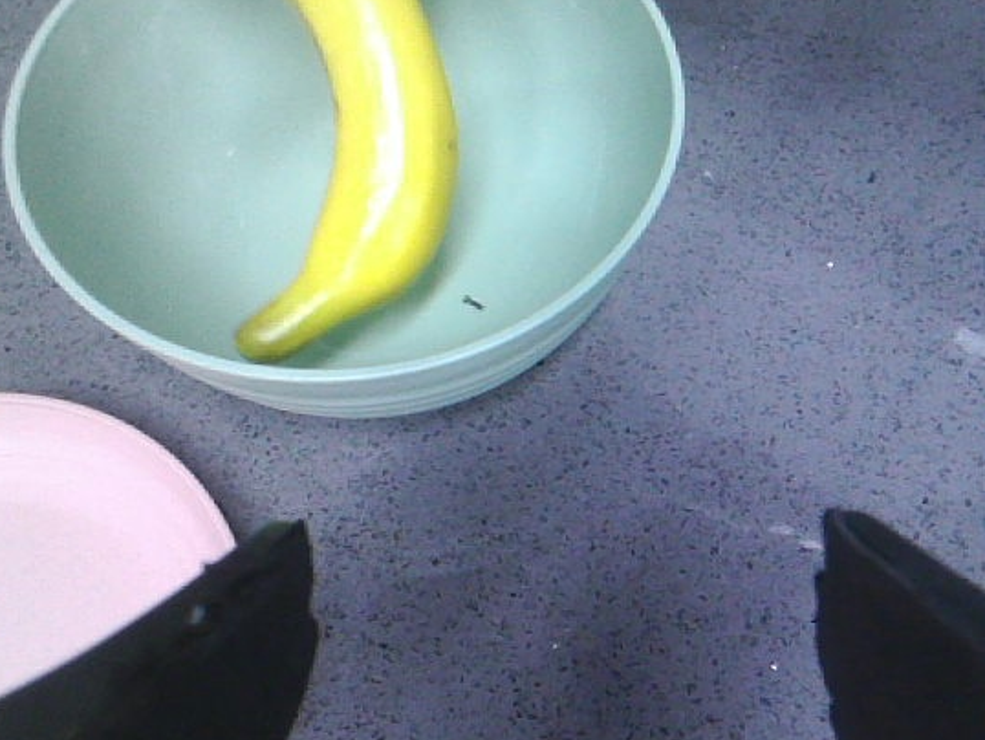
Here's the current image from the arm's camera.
To center the banana at column 381, row 228 on the gripper's axis, what sideways and vertical motion is required? In cm, please. Tell me briefly.
It needs 5.5 centimetres left and 1.3 centimetres up.
How far ahead of the fingertips is the banana at column 381, row 228, measured along the gripper's pointing direction? In cm, please. Tell me briefly.
Around 18.7 centimetres to go.
Looking at this frame, should the TCP go left to align with the bowl at column 169, row 118?
yes
My hand camera: how far up or down to the bowl at column 169, row 118 from my aim? In cm, please. Tell me briefly.
Nudge it 4.2 centimetres up.
What is the depth gap between the gripper fingertips and the bowl at column 169, row 118, along the approach direction only? In cm, please. Tell me briefly.
Roughly 23.2 centimetres.
